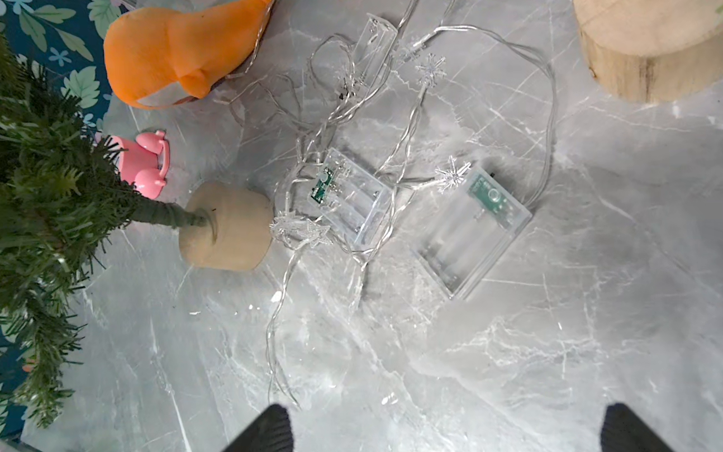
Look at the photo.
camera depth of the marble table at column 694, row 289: 17.3 centimetres
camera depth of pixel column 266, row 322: 38.1 centimetres
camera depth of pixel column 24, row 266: 23.9 centimetres
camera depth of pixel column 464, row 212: 26.6 centimetres
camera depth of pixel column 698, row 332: 16.9 centimetres
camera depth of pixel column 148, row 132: 58.0 centimetres
